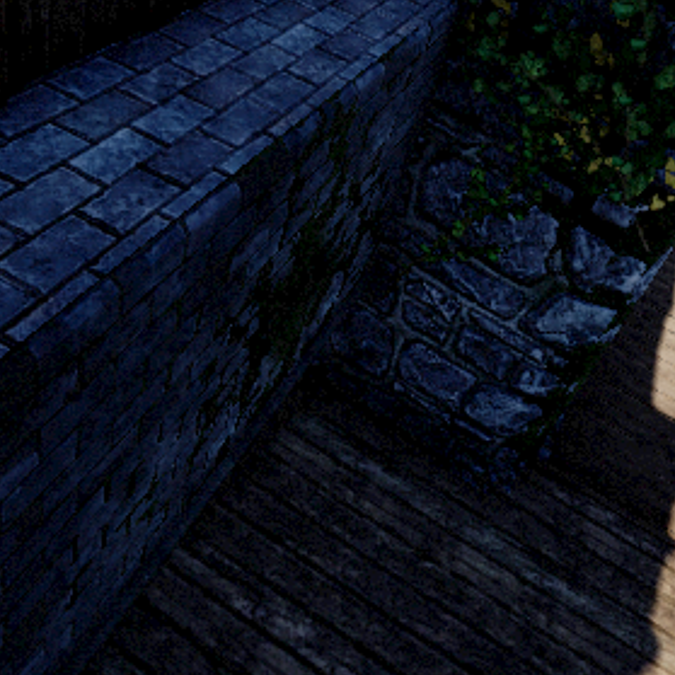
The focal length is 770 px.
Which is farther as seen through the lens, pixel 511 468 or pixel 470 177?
pixel 511 468

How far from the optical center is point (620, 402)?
28.5ft

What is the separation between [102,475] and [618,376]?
718cm

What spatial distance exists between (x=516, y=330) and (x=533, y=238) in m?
0.91

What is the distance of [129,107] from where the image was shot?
3.19 meters

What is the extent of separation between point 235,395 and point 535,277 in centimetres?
275

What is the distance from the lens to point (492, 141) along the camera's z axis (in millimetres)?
5620

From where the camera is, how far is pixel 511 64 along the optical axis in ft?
16.6

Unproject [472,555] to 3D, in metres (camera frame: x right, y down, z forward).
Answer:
(1.20, 1.87, 6.77)

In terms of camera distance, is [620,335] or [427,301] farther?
[620,335]

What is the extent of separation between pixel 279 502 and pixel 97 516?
11.1 ft

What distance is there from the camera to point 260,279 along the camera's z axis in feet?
12.8

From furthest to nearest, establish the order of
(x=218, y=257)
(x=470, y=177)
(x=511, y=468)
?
(x=511, y=468), (x=470, y=177), (x=218, y=257)

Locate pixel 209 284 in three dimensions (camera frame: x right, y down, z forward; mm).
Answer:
(-521, -231, 3268)

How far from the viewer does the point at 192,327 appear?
3342mm

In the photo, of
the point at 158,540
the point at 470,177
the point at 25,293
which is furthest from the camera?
the point at 470,177

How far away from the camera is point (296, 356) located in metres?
5.68

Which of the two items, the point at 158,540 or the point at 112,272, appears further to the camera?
the point at 158,540

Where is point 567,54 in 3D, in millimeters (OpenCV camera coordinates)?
(1514, -1865, 4859)

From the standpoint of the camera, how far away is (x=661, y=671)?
640 cm

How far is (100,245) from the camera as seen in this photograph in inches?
102

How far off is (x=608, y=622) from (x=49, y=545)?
5.17m

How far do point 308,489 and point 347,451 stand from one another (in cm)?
57
